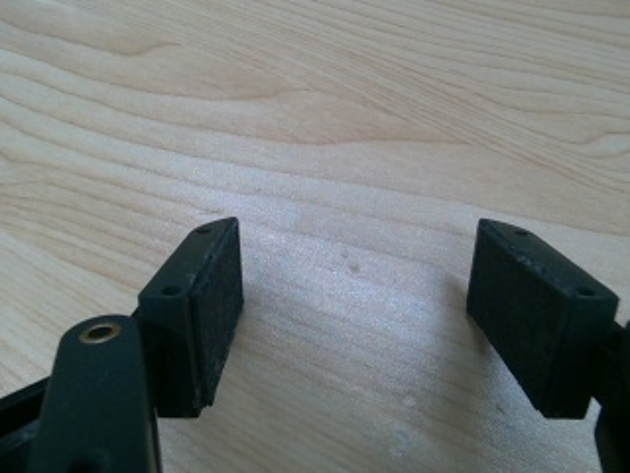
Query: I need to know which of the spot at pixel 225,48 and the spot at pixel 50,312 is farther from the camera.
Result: spot at pixel 225,48
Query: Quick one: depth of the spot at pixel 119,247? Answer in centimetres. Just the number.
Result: 12.3
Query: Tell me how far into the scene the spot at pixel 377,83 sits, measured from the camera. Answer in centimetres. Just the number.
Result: 15.0
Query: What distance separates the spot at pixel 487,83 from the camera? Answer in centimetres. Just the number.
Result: 14.9
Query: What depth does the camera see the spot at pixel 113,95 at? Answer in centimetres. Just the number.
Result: 15.0
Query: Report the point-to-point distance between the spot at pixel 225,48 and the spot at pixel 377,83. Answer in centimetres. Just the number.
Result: 5.9
